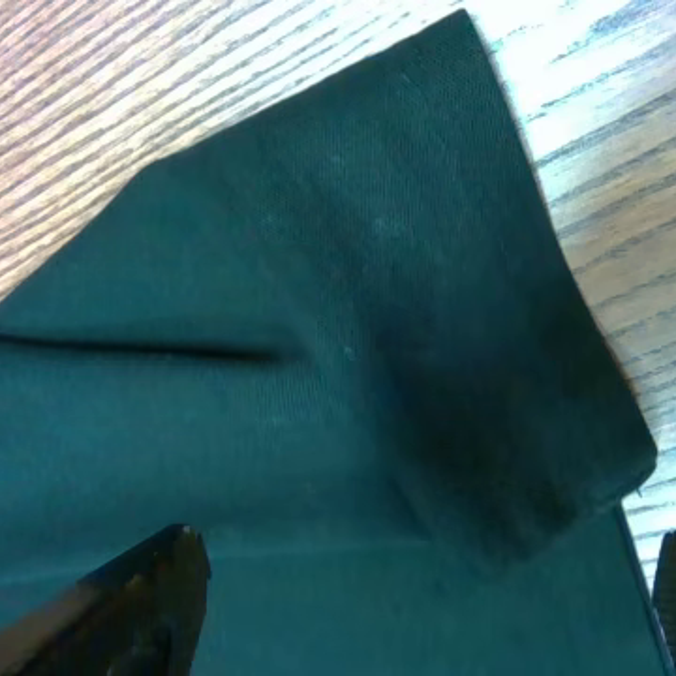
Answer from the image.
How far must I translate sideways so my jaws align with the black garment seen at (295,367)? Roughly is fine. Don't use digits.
left four centimetres
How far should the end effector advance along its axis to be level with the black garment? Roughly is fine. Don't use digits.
ten centimetres
